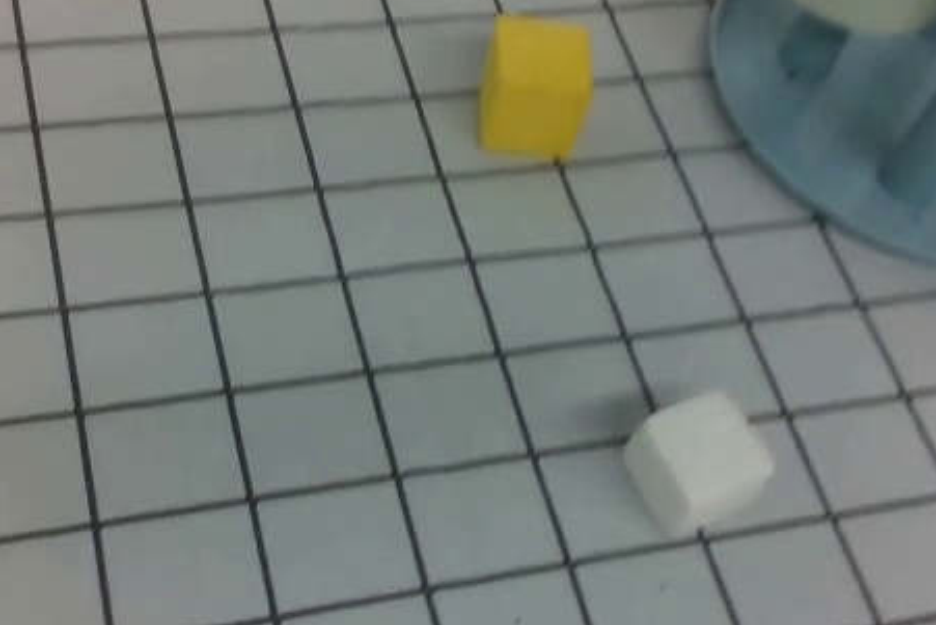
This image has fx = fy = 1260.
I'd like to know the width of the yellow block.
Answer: 1.8 in
